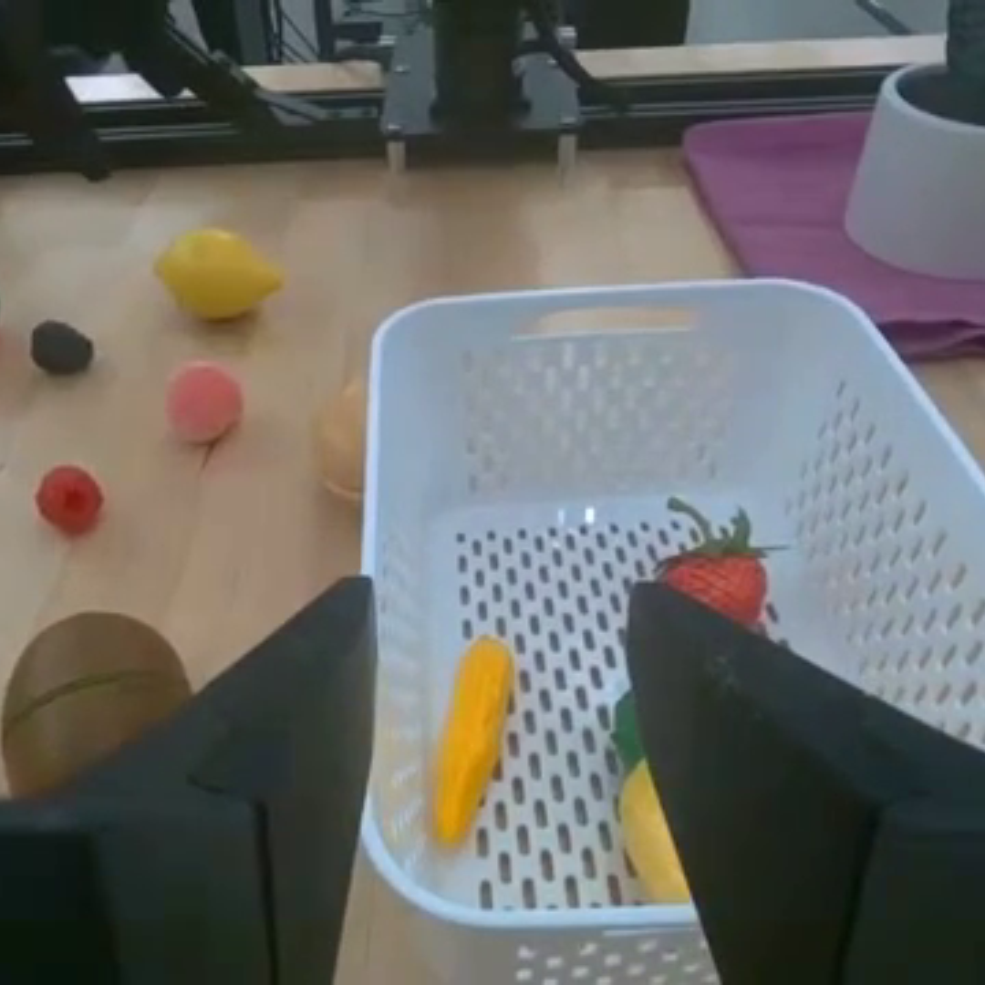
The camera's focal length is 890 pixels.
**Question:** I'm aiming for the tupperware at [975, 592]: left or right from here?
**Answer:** right

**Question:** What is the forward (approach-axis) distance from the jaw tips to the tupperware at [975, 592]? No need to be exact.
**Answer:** about 10 centimeters

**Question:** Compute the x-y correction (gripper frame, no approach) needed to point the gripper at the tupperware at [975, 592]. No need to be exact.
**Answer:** right 13 centimeters and down 5 centimeters

